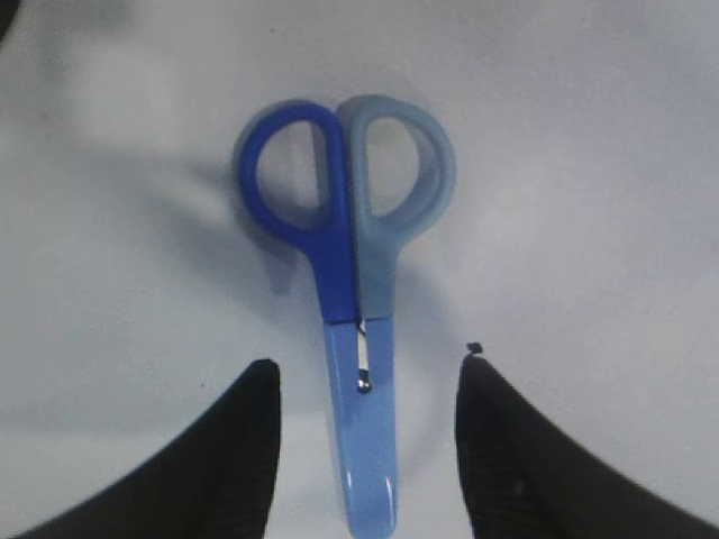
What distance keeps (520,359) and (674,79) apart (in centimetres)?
8.5

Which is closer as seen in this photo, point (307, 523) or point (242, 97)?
point (242, 97)

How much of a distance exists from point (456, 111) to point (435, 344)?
0.063 metres

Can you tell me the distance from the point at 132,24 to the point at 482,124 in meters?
0.087

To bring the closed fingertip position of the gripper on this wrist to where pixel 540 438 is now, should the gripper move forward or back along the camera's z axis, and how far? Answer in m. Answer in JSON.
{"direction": "back", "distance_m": 0.035}

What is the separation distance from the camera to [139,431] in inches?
5.94

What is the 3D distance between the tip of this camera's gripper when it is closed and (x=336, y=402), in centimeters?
3.5

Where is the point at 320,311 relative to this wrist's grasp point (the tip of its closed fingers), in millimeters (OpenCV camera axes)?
(-13, -16, 28)

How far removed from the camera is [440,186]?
0.144 m

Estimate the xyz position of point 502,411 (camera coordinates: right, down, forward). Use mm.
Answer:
(24, 27, 93)

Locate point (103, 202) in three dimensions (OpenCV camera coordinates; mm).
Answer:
(-63, -12, 137)

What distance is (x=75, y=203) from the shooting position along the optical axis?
5.35 inches

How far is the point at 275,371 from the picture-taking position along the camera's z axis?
111mm

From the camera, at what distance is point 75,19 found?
127 mm

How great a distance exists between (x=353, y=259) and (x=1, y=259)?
0.086 m

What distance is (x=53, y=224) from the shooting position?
136 millimetres

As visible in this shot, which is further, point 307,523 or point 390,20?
point 307,523

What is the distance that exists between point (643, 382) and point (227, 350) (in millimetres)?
121

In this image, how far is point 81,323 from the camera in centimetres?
14.3

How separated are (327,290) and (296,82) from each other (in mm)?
53

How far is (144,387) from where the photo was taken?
14.8 centimetres

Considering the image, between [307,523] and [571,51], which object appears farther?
[307,523]

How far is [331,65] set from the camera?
5.32 inches

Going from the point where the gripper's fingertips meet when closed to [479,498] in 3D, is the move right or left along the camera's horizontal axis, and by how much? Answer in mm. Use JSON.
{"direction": "right", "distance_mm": 20}

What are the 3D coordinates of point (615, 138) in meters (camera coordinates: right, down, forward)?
(0.067, -0.030, 0.147)
